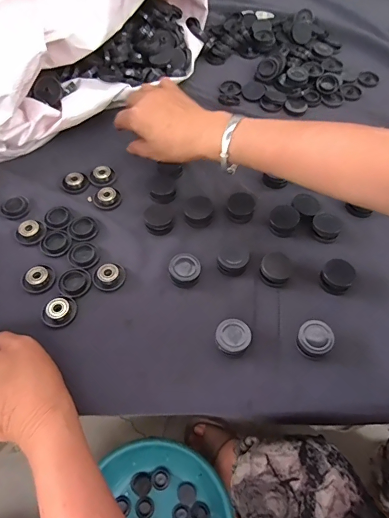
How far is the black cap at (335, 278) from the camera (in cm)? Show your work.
Edge pixels: (337, 258), (337, 295)
Real size ≈ 3.9 cm
Size in pixels = 295 - 258 = 37 px
Focal length ≈ 390 px
Depth = focal length × real size / size in pixels = 390 × 3.9 / 37 = 41.1 cm
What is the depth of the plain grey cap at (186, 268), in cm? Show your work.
Edge pixels: (185, 253), (185, 288)
Real size ≈ 3.6 cm
Size in pixels = 288 - 253 = 35 px
Depth = focal length × real size / size in pixels = 390 × 3.6 / 35 = 40.1 cm
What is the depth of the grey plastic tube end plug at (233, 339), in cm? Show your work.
Edge pixels: (214, 336), (252, 336)
Real size ≈ 3.5 cm
Size in pixels = 252 - 214 = 38 px
Depth = focal length × real size / size in pixels = 390 × 3.5 / 38 = 35.9 cm
